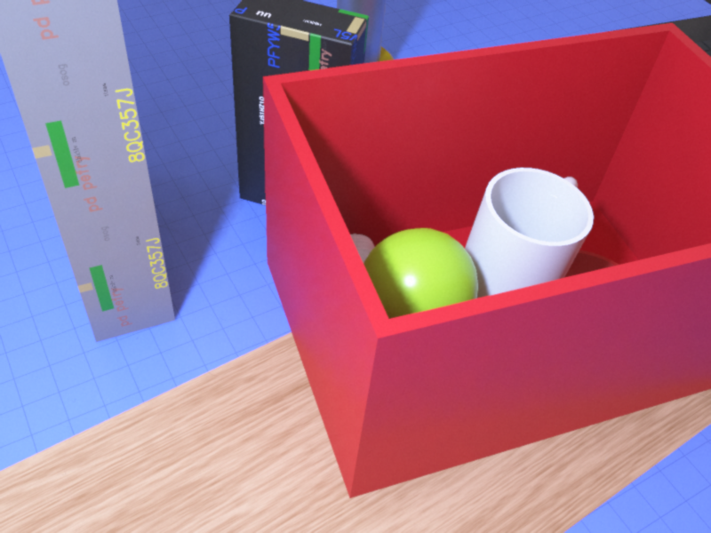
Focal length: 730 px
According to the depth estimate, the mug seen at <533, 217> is 50.1 centimeters from the camera.
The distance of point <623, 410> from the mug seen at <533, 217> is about 14.5 centimeters.
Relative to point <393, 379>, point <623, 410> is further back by 14.2 centimeters.
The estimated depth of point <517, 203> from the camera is 49.5 centimeters.
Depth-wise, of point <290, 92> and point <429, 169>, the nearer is point <290, 92>.
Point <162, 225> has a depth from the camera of 58.4 centimeters.
